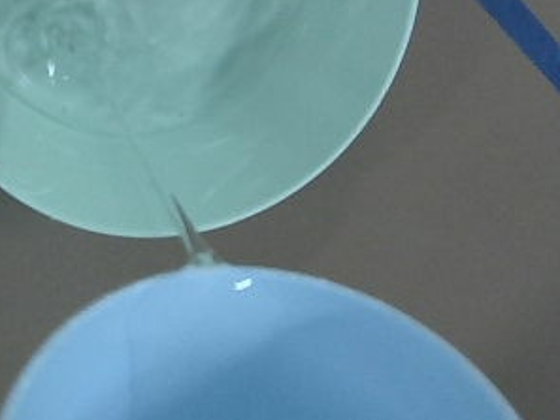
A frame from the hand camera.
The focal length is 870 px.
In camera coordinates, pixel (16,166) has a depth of 20.4 centimetres.
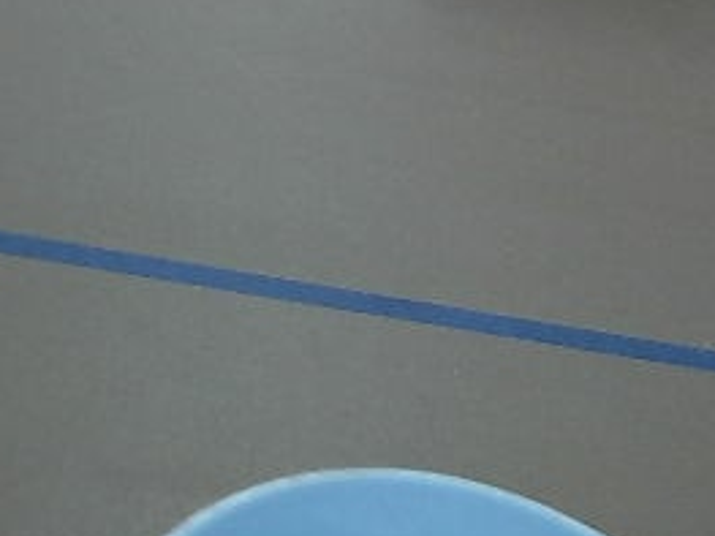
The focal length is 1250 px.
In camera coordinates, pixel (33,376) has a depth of 29.5 centimetres.
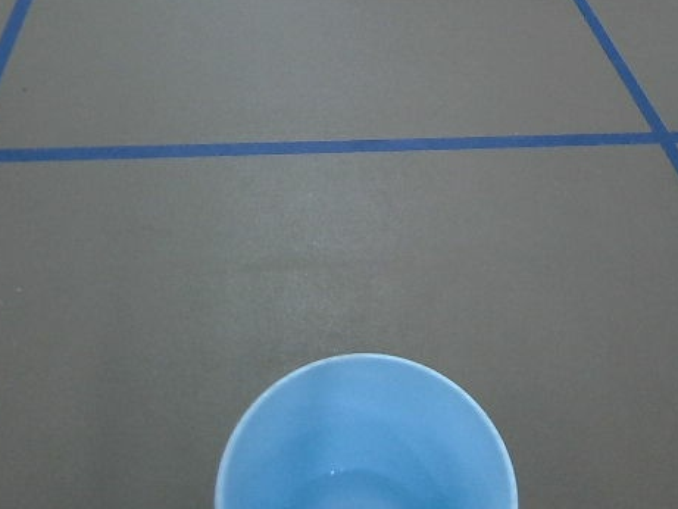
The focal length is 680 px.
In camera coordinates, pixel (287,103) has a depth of 40.3 centimetres.
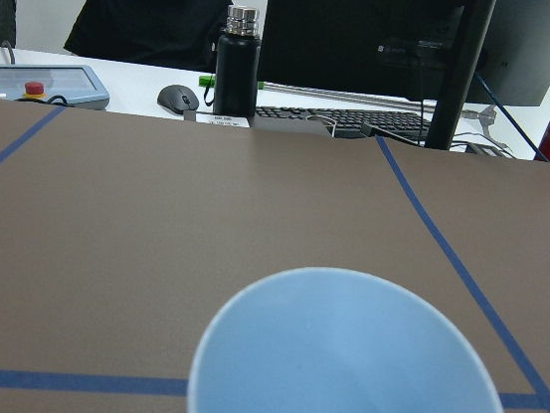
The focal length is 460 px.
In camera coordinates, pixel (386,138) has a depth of 60.0 centimetres.
